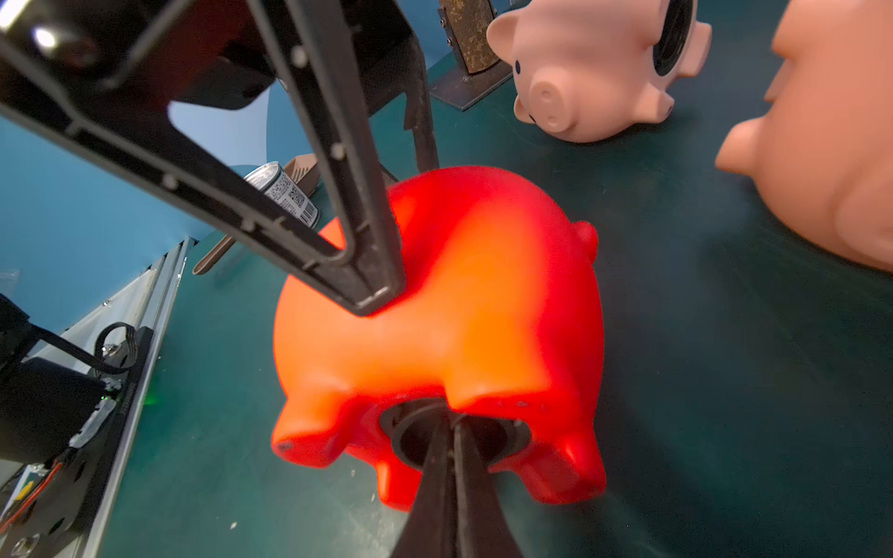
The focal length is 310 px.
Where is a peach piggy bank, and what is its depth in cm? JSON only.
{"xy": [596, 56], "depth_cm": 18.8}
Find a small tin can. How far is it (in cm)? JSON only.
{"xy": [265, 173], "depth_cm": 34.4}
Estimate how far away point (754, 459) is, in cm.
10.3
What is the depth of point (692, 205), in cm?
17.0
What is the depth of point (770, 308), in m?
0.127
